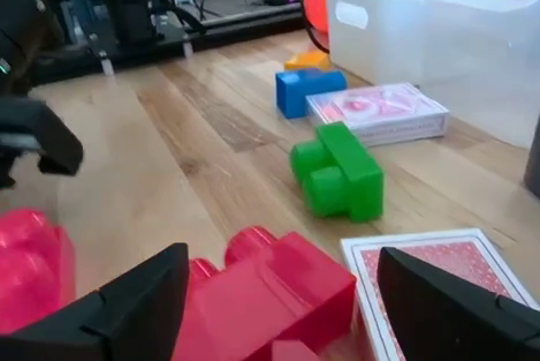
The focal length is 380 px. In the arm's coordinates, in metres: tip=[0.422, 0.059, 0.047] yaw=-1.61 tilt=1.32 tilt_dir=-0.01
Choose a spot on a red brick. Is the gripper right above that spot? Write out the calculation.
Red brick: at (266, 305)
Going straight down, the gripper lands at: (291, 328)
Error right in the picture ≈ -0.007 m
Error up in the picture ≈ 0.010 m
Picture right, in the arm's axes = (cos(yaw), sin(yaw)) = (cos(-1.61), sin(-1.61)) = (-0.039, -0.999)
Picture up, in the arm's axes = (-sin(yaw), cos(yaw)) = (0.999, -0.039)
Move = error right × picture right + error up × picture up = -0.007 × (-0.039, -0.999) + 0.010 × (0.999, -0.039) = (0.010, 0.007) m
Target = tip + move = (0.422, 0.059) + (0.010, 0.007) = (0.432, 0.066) m
Length of the move = √(0.010² + 0.007²) = 0.012 m
Lined up (within 0.02 m)? 0.012 < 0.02, so yes
